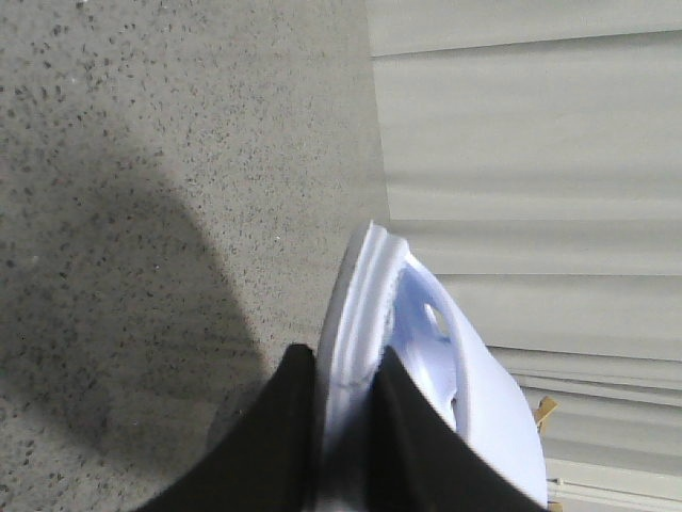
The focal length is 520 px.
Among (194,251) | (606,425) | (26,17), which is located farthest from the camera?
(606,425)

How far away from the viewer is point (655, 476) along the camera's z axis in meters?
1.157

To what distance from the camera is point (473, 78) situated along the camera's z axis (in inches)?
22.63

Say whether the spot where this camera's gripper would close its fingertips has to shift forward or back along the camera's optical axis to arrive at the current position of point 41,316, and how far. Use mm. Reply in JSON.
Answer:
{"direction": "forward", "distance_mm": 49}

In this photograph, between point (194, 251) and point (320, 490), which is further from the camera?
point (194, 251)

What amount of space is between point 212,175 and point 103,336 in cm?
9.8

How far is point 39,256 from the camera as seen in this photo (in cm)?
16.4

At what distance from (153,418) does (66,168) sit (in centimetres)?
11.4

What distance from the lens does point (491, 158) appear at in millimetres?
670

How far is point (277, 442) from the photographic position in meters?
0.076

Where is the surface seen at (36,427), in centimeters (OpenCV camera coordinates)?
(-9.5, 6.0, 16.6)

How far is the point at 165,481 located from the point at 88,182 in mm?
140

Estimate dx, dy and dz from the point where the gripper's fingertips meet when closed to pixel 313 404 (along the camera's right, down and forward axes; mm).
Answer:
(-5, -2, -19)

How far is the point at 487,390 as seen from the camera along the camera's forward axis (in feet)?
0.485

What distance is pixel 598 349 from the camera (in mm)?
903

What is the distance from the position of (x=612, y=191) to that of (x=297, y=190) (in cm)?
45.8

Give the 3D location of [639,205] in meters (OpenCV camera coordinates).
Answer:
(0.368, -0.036, 0.654)

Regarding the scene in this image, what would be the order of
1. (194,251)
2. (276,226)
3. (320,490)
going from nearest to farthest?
(320,490), (194,251), (276,226)

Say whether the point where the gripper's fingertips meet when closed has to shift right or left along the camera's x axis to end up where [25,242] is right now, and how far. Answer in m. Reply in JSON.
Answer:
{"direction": "left", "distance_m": 0.094}

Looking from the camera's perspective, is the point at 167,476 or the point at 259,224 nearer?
the point at 167,476

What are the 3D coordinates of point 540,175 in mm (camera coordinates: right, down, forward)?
(253, -75, 670)

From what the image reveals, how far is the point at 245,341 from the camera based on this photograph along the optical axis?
31.0 centimetres

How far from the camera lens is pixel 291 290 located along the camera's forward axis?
0.380 meters

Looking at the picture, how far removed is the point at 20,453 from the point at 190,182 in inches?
4.90

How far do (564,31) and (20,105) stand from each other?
0.503 metres

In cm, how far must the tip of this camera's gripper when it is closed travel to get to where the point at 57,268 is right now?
10.8

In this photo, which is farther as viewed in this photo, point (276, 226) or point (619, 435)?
point (619, 435)
